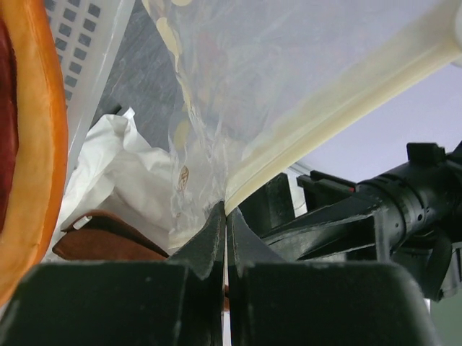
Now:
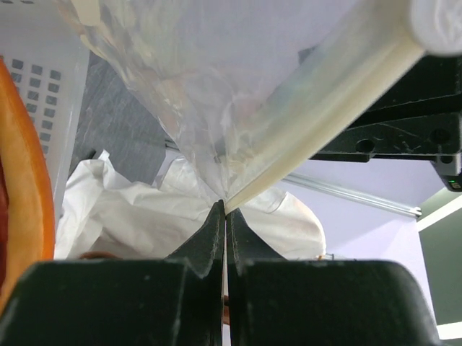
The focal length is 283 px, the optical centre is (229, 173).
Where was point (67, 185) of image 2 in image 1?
[87, 137]
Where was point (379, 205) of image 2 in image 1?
hidden
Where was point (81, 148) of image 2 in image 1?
[107, 100]
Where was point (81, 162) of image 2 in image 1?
[104, 116]
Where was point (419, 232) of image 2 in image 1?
hidden
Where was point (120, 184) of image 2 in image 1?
[139, 147]
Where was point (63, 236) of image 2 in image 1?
[73, 189]
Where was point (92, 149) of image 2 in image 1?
[117, 104]
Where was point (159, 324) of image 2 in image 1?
on the gripper
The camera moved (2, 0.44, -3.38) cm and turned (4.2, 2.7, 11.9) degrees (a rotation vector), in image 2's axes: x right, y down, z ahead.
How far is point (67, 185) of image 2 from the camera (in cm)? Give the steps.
In image 1: (87, 137)
Lens distortion: small
With the camera's turn undone = (87, 137) rotated by (-4.2, -2.7, -11.9) degrees = (68, 189)
Parallax in y = 189 - 185 = 4 px, too small to triangulate
Depth by eye ≈ 43.7 cm
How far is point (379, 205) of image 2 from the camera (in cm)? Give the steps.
In image 1: hidden, so can't triangulate
Depth by eye ≈ 97.0 cm
